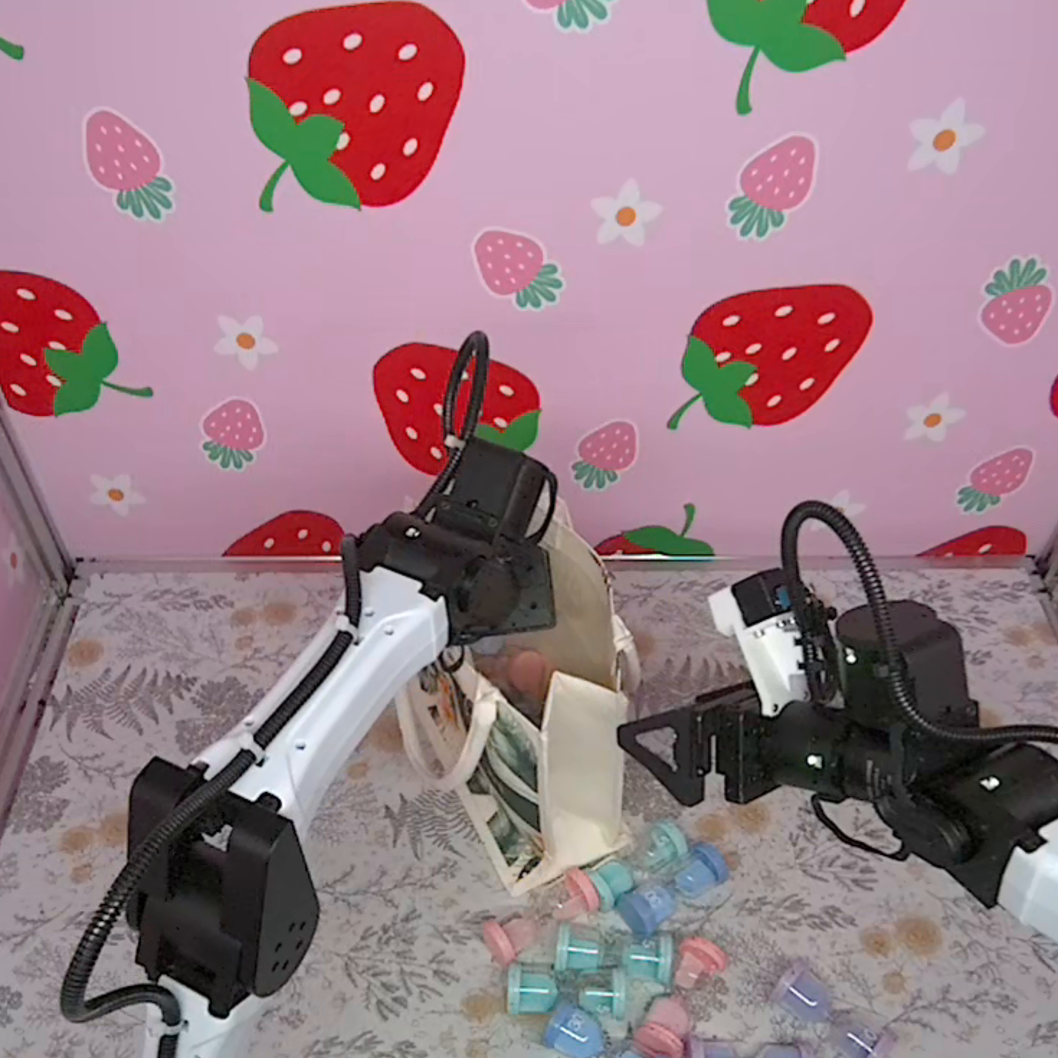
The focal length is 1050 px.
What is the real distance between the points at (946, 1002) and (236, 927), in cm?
65.1
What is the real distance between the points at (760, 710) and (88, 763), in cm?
70.2
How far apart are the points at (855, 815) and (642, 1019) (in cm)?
30.6
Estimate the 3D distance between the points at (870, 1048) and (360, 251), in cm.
82.5
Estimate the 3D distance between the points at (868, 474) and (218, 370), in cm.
71.7
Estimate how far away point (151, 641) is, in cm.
116.6
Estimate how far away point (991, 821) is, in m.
0.553
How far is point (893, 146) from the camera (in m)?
0.912
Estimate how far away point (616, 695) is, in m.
0.812
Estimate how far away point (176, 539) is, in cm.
125.3
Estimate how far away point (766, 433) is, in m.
1.144
